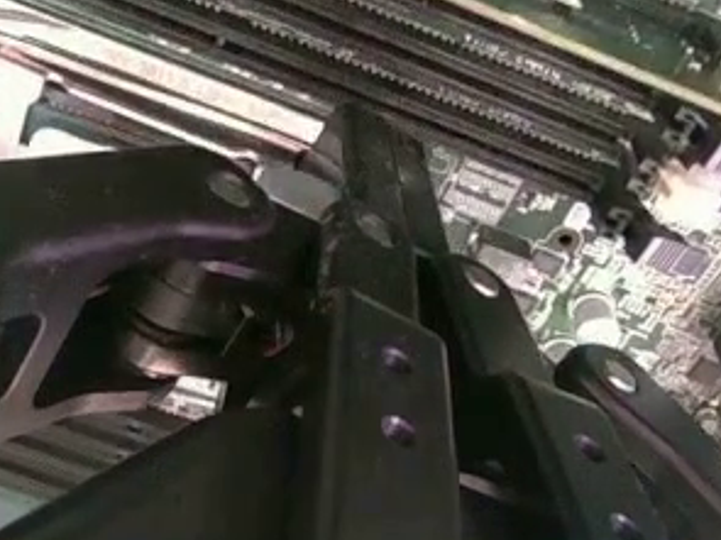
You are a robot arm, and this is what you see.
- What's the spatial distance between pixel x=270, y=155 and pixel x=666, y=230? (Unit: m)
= 0.069
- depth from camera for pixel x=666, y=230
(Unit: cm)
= 16.4
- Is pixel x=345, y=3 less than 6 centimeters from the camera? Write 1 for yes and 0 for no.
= 0
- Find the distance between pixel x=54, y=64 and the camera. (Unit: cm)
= 16.5
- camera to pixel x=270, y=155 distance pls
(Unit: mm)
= 174
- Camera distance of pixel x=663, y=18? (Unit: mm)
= 153
